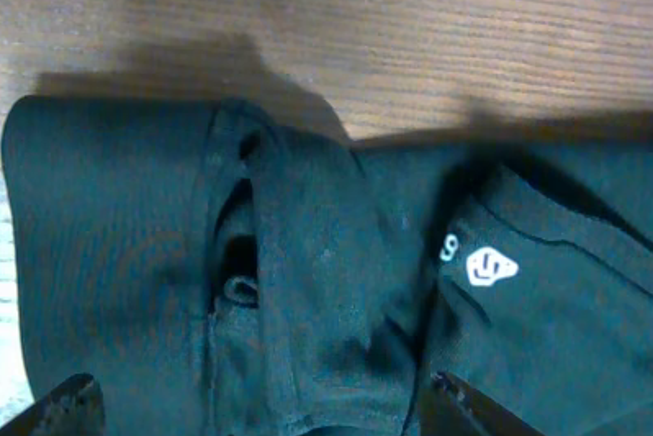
axial distance tip to the fabric seen at (265, 269):
2.9 inches.
